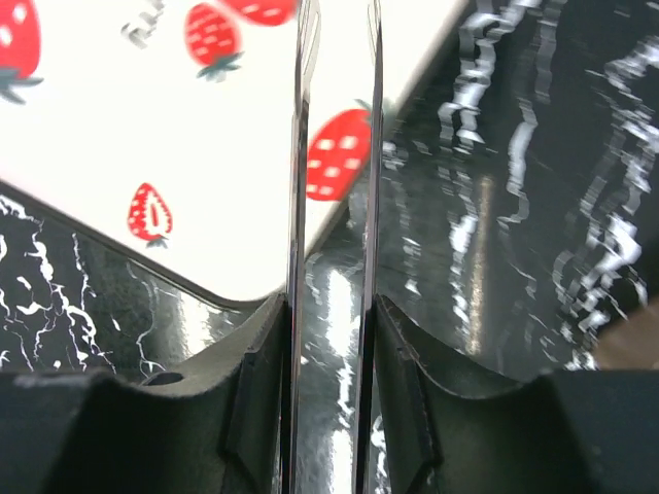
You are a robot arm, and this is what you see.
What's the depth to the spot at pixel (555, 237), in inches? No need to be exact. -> approx. 12 in
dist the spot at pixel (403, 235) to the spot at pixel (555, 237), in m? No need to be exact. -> approx. 0.12 m
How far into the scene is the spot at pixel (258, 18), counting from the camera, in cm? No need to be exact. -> approx. 25 cm
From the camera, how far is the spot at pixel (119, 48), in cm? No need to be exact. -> approx. 25 cm
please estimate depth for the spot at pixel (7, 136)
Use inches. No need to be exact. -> approx. 10 in
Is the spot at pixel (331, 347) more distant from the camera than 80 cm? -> no
